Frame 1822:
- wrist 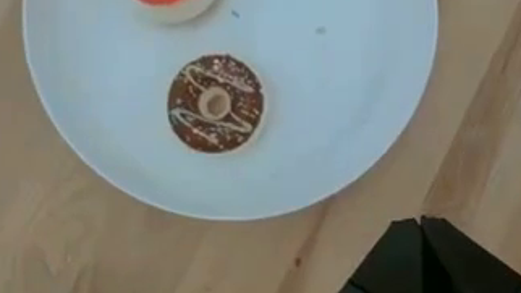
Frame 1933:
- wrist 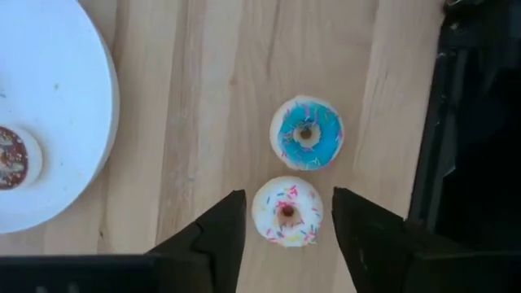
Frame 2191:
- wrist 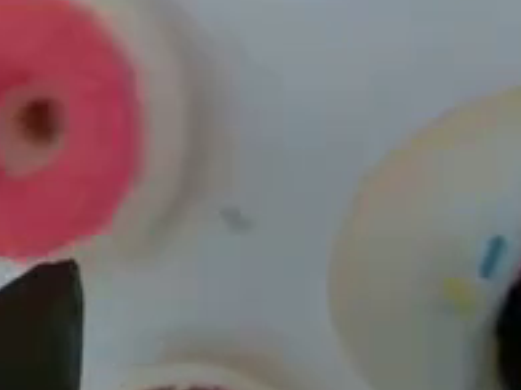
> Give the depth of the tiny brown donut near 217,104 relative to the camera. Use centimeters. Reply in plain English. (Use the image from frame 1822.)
The range from the camera to the tiny brown donut near 217,104 is 27.1 cm.
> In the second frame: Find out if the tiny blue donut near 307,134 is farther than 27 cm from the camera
No
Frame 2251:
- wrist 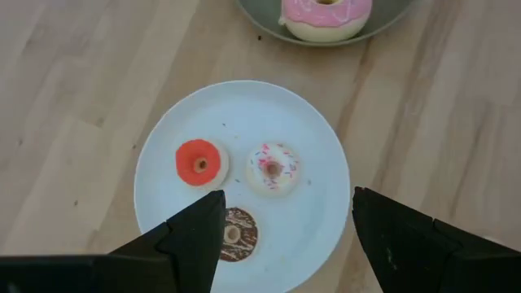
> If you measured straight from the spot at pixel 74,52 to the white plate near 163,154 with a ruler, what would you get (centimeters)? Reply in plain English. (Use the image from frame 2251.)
The actual distance between the spot at pixel 74,52 and the white plate near 163,154 is close to 18.9 cm.
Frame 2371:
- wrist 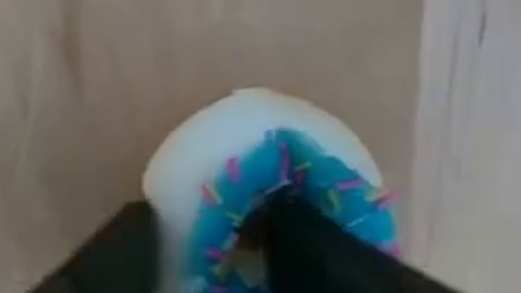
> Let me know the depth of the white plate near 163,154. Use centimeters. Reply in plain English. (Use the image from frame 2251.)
Looking through the camera, the white plate near 163,154 is about 26.1 cm away.
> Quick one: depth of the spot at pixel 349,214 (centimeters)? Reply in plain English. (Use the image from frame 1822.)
By my estimate, the spot at pixel 349,214 is 27.3 cm from the camera.
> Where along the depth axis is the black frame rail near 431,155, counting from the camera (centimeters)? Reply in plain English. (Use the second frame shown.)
Along the camera's viewing axis, the black frame rail near 431,155 is 19.5 cm out.
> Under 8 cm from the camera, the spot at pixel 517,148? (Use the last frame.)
No
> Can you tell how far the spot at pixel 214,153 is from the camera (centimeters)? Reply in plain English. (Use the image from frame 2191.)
The photo places the spot at pixel 214,153 at a depth of 15.0 cm.
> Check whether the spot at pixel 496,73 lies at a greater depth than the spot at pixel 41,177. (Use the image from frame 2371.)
Yes
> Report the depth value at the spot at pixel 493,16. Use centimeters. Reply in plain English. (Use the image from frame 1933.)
The range from the camera to the spot at pixel 493,16 is 18.0 cm.
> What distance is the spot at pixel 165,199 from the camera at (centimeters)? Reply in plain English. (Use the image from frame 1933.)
Seen from the camera, the spot at pixel 165,199 lies at a depth of 21.3 cm.
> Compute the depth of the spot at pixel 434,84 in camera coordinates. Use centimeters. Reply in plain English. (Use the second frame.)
The photo places the spot at pixel 434,84 at a depth of 19.2 cm.
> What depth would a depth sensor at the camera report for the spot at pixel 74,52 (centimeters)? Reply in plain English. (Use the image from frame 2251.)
The distance between the camera and the spot at pixel 74,52 comes out to 31.8 cm.
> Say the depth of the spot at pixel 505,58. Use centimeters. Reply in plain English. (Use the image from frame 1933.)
The estimated depth of the spot at pixel 505,58 from the camera is 18.5 cm.
